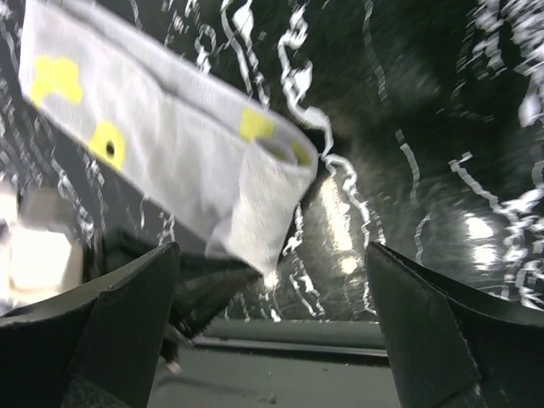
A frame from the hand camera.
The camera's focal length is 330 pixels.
[request] If you stretched a string from the surface at (343, 382) straight to the surface at (464, 136), how long would it be?
[reply] Approx. 9.3 in.
[request] Next, the distance between the surface at (320, 124) and the surface at (479, 323).
[reply] Approx. 7.6 in.
[request] Would you say the surface at (339, 336) is behind the surface at (320, 124), depth-wise, from the camera's view?
[reply] Yes.
[request] the depth at the surface at (479, 323)?
[reply] Approx. 2.6 in.
[request] From where the camera stands, is the surface at (453, 286) or the surface at (464, 136) closer?
[reply] The surface at (453, 286).
